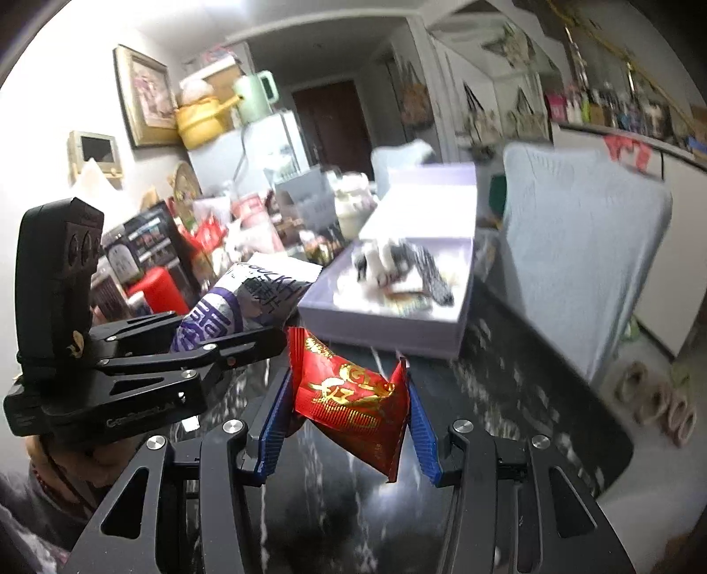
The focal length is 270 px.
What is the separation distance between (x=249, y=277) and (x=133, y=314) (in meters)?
0.36

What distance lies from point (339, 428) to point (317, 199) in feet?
2.52

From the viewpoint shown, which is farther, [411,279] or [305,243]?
[305,243]

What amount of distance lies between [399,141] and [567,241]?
316.6cm

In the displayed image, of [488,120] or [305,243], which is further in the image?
[488,120]

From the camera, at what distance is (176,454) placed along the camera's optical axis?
6.4 cm

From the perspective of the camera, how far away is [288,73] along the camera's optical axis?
7.663 ft

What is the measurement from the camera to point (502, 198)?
1.77m

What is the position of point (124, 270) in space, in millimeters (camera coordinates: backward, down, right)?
(-367, -55, -404)

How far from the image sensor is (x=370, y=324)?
333mm

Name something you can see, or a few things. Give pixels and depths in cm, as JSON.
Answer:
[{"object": "small plush toy", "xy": [389, 261], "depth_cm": 39.5}, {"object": "purple packet", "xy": [221, 314], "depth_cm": 14.0}, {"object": "red container", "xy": [159, 292], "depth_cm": 40.7}]

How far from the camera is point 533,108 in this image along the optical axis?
1526mm

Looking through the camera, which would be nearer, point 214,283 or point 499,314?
point 499,314

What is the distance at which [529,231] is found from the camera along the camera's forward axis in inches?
20.15

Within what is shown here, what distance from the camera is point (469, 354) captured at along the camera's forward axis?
0.984ft

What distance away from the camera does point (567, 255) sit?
0.41 m

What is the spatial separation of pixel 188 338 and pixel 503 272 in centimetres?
67.2

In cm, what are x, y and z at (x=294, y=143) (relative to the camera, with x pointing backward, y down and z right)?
(-103.7, -69.3, -23.6)
